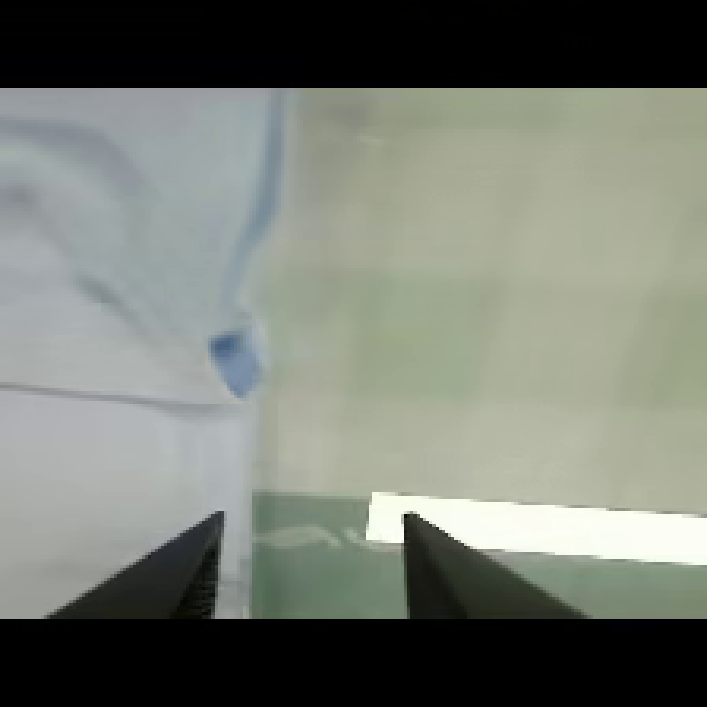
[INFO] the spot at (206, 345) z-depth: 21.6 cm
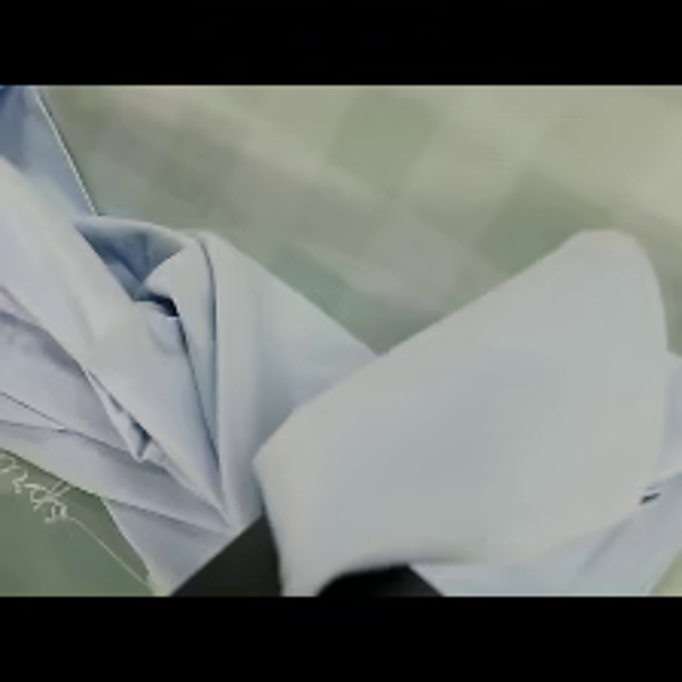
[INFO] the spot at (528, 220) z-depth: 27.7 cm
